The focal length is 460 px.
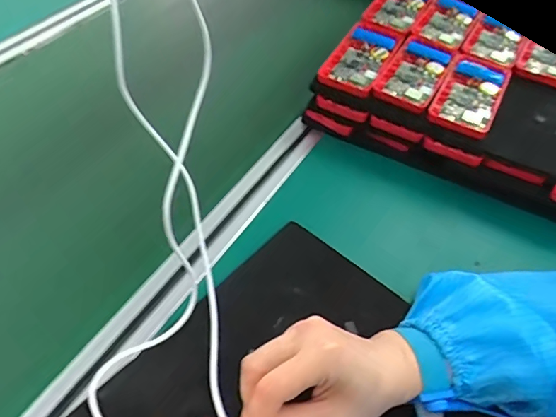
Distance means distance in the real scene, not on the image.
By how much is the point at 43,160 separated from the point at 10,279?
0.14m

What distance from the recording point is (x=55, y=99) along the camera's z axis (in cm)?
55.7

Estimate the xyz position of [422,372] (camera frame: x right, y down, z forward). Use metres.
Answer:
(0.102, 0.115, 0.323)

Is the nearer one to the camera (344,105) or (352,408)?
(352,408)

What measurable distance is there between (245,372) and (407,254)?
1.056 ft

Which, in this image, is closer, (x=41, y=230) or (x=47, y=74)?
(x=41, y=230)

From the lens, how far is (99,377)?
0.34 metres

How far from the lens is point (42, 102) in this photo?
55.8 cm

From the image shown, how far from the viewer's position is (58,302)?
0.54 meters

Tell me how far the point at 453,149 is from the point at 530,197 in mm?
95

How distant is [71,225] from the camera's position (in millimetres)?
540

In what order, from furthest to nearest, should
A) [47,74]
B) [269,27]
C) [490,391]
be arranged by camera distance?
[269,27], [47,74], [490,391]

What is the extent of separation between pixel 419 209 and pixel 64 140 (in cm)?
41.4

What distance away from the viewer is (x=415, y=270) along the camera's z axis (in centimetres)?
56.0

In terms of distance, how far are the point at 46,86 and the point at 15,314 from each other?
0.28 meters

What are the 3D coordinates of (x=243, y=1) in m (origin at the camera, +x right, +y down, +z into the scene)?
(-0.067, -0.404, 0.896)

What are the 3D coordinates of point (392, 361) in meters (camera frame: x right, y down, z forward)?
(0.079, 0.105, 0.314)

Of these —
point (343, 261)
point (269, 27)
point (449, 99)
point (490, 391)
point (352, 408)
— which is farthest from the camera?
point (269, 27)

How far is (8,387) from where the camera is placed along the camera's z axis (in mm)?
513

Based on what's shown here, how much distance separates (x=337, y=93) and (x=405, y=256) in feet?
0.69

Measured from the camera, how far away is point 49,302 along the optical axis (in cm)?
53.9

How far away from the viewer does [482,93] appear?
1.627 feet

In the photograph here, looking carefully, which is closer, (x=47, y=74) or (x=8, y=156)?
(x=8, y=156)
